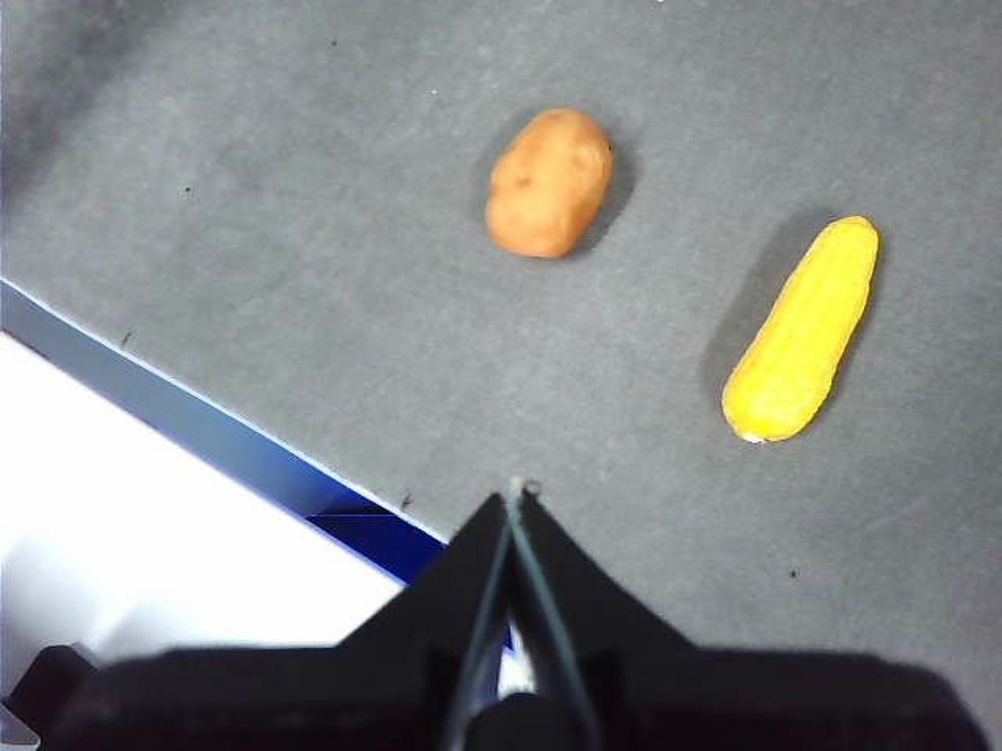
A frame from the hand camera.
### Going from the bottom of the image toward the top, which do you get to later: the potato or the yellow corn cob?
the potato

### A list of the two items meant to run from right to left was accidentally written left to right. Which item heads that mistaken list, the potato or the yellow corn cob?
the potato

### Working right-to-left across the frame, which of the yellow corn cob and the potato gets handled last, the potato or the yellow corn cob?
the potato

